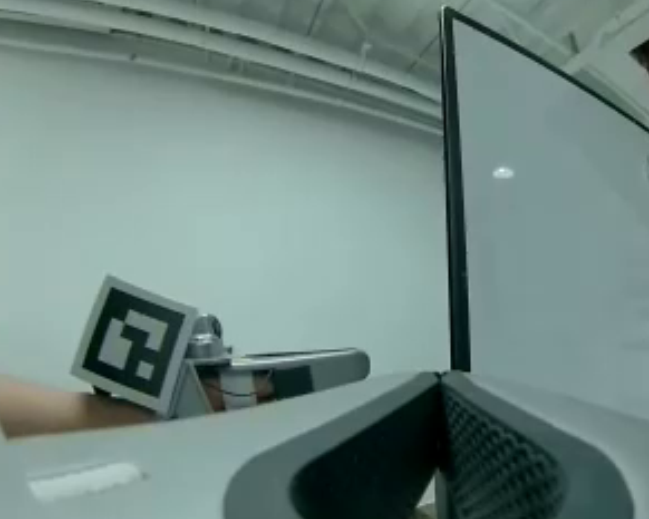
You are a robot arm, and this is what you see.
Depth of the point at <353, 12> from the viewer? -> 1667 millimetres
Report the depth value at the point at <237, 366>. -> 225 millimetres
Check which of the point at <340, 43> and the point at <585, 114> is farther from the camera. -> the point at <340, 43>
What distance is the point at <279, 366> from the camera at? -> 229 millimetres
